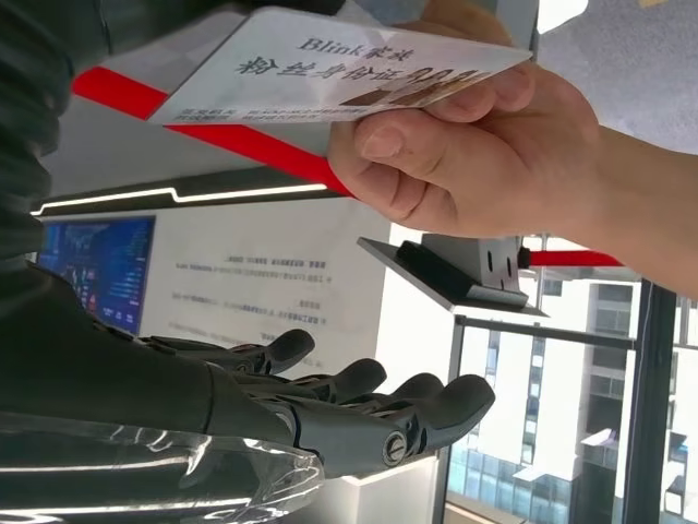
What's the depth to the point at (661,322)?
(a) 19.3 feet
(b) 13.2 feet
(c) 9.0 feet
(c) 9.0 feet
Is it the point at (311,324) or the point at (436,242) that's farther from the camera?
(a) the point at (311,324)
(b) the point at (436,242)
(a) the point at (311,324)
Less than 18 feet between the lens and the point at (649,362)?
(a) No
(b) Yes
(b) Yes
